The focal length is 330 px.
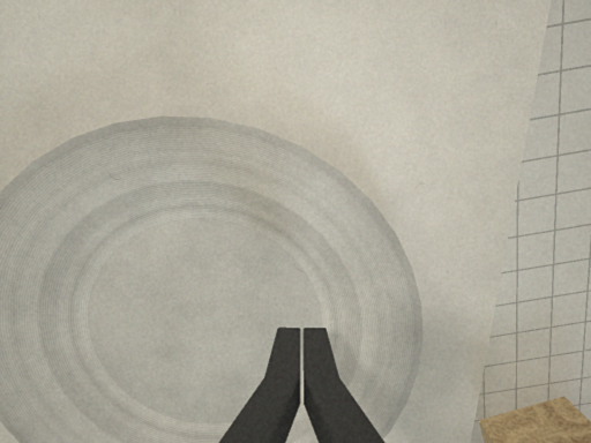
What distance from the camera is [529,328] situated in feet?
0.551

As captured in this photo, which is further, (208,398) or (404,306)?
(208,398)

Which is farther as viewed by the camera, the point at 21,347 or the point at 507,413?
the point at 507,413

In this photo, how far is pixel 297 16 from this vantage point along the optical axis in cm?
12.8

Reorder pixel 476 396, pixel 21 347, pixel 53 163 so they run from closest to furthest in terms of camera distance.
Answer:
pixel 53 163, pixel 21 347, pixel 476 396

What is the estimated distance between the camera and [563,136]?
14.3 cm

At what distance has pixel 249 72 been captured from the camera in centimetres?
13.2

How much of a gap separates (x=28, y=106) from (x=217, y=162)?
0.268ft

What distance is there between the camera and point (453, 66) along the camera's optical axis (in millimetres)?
133

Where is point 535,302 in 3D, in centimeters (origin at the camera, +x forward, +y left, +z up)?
(16.4, -11.8, -4.0)

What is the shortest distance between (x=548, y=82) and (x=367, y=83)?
76 millimetres

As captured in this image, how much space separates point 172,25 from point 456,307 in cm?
17.5

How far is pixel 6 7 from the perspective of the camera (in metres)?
0.124

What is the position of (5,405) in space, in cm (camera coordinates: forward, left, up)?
(14.7, 12.9, -8.2)

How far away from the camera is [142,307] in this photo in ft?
0.504

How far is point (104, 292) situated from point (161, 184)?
0.061 metres

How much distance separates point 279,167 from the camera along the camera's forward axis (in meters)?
0.125

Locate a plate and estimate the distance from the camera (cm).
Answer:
[191, 284], 15.1 cm
